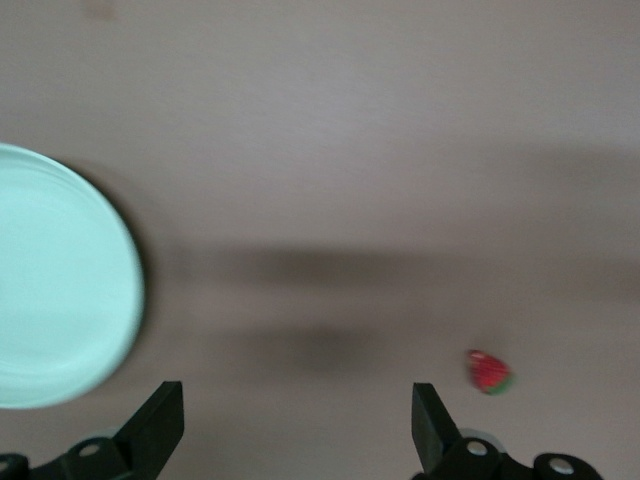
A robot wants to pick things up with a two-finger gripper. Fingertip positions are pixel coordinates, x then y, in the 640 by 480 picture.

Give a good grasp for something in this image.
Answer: [[467, 393], [512, 355]]

